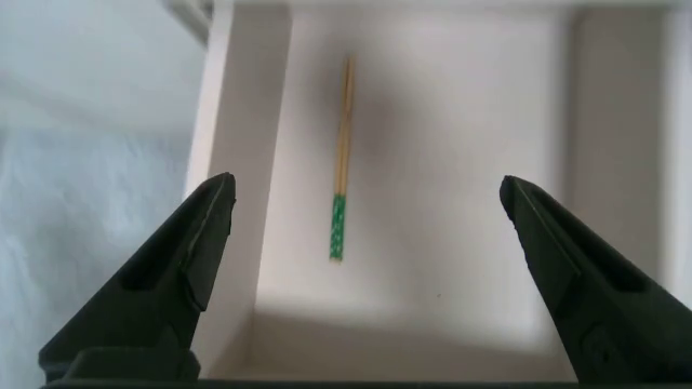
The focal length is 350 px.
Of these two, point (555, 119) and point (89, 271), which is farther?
point (89, 271)

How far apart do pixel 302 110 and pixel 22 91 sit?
412mm

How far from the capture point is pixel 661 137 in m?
0.250

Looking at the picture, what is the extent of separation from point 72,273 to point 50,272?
6.9 centimetres

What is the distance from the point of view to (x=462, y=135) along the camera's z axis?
397 millimetres

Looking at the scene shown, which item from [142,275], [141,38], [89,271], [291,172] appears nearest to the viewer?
[142,275]

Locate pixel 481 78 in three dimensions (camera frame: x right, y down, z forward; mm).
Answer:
(153, -129, 390)

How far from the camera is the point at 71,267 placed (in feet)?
2.927

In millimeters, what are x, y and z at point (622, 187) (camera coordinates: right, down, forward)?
(224, -6, 281)

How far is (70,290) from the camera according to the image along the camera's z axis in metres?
0.892

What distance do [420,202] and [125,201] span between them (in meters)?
0.793

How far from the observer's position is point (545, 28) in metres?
0.383

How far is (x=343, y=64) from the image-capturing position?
413 mm

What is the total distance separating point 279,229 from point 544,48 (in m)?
0.359

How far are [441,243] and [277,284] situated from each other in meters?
0.191

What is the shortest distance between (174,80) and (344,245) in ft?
0.872

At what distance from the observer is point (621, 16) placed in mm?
303

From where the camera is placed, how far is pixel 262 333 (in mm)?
400

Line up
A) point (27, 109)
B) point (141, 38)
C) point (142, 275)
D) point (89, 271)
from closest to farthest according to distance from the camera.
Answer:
point (142, 275) < point (141, 38) < point (27, 109) < point (89, 271)

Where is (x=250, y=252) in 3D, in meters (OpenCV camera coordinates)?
(-0.100, 0.062, 0.377)

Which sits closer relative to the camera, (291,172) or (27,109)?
(291,172)

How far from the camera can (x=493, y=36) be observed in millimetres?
387

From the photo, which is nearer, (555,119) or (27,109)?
(555,119)
